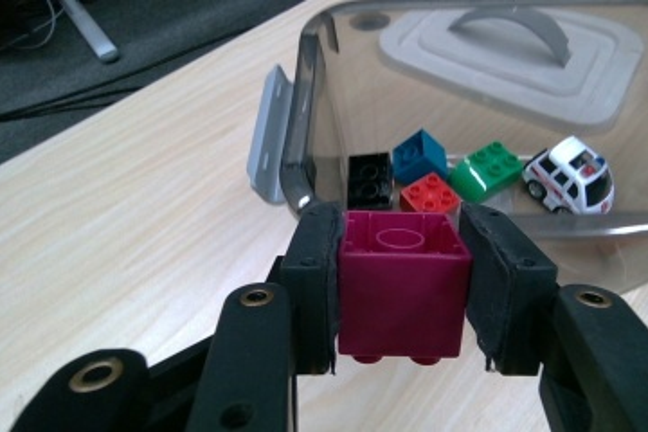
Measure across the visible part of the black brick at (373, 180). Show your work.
Real size ~ 3.3 cm
Opposite edges: (348, 180), (391, 180)
Size in the image = 391 - 348 = 43 px
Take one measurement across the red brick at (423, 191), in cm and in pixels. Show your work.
Real size ~ 4.2 cm
Opposite edges: (402, 188), (459, 198)
Size in the image = sqrt((459 - 402)**2 + (198 - 188)**2) = 58 px
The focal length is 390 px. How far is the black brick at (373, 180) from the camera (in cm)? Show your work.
Distance = focal length * real size / size in the image = 390 * 3.3 / 43 = 29.9 cm
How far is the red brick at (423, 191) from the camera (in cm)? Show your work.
Distance = focal length * real size / size in the image = 390 * 4.2 / 58 = 28.2 cm
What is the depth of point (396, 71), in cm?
27.2
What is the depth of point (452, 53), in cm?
26.9
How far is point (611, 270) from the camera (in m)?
0.217
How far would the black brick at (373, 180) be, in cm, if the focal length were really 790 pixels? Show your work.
Distance = focal length * real size / size in the image = 790 * 3.3 / 43 = 60.6 cm
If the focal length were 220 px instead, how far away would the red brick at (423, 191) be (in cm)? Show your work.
Distance = focal length * real size / size in the image = 220 * 4.2 / 58 = 15.9 cm
